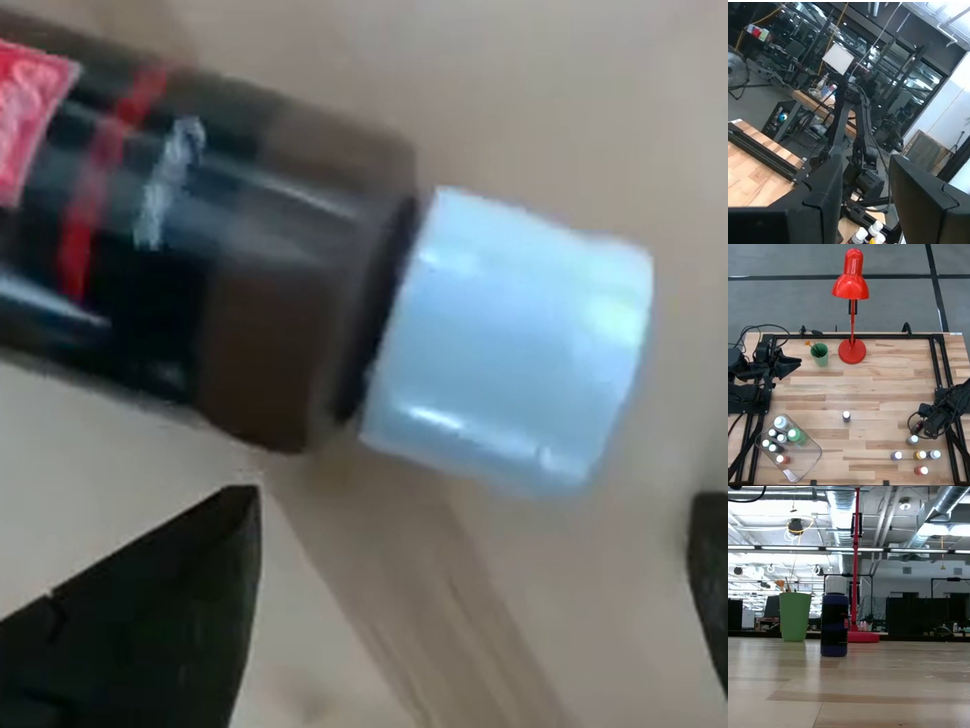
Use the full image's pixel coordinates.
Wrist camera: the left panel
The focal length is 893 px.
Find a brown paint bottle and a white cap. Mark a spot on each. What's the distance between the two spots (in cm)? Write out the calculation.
Brown paint bottle: at (17, 154), depth ≈ 7.9 cm
White cap: at (502, 344), depth ≈ 8.3 cm
Offset in the image plane ≈ 4.7 cm
Depth offset = 8.3 - 7.9 = 0.4 cm
Straight-line distance = √(offset in the image plane² + depth offset²) = √(4.7² + 0.4²) = 4.7 cm
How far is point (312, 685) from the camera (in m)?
0.124
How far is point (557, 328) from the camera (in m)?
0.082
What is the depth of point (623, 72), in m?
0.093
